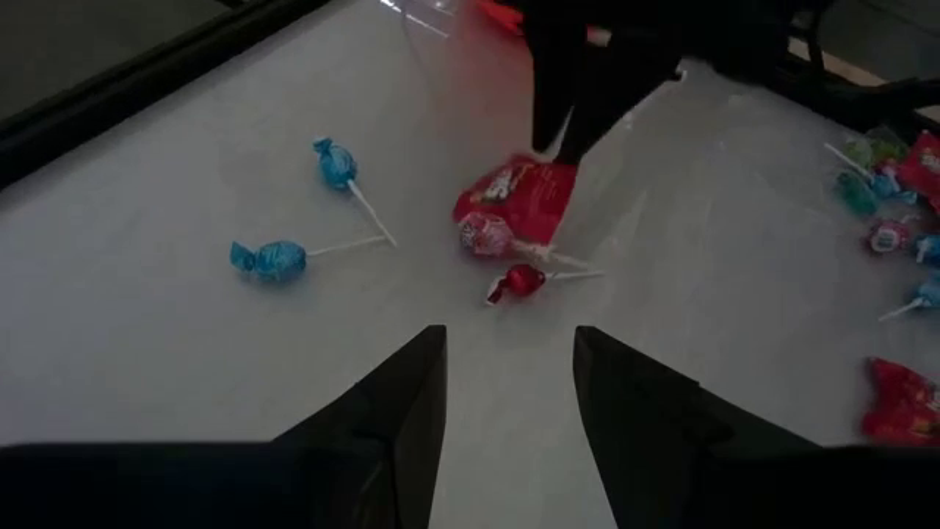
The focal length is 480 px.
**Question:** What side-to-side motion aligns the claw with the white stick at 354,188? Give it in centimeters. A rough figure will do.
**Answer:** 9 centimeters to the left

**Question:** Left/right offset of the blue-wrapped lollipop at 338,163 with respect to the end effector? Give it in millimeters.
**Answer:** 93 millimeters to the left

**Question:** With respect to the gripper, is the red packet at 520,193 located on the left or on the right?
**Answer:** right

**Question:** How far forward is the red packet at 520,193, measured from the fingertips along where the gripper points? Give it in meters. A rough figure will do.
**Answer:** 0.19 meters

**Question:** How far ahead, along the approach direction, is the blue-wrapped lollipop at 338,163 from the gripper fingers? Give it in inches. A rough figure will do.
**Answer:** 8 inches

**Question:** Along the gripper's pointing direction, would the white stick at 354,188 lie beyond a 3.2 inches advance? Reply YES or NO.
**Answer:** YES

